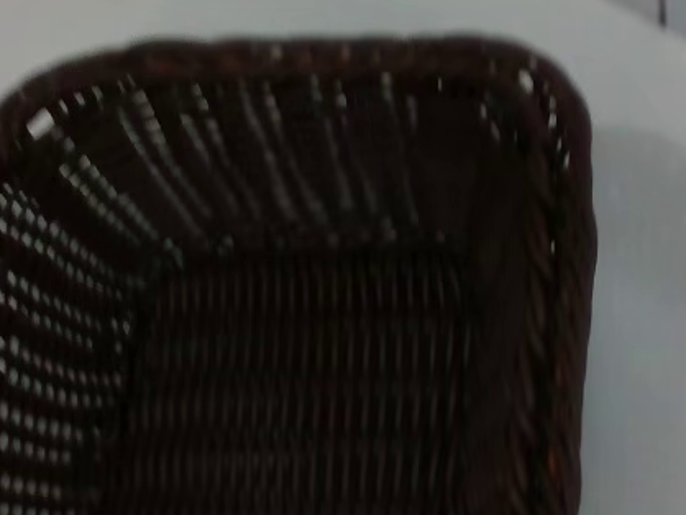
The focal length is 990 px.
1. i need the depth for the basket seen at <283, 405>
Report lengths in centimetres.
approx. 40.1 centimetres
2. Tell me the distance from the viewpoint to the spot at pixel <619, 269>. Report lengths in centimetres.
approx. 38.7 centimetres
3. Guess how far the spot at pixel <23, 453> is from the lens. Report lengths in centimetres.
approx. 38.1 centimetres
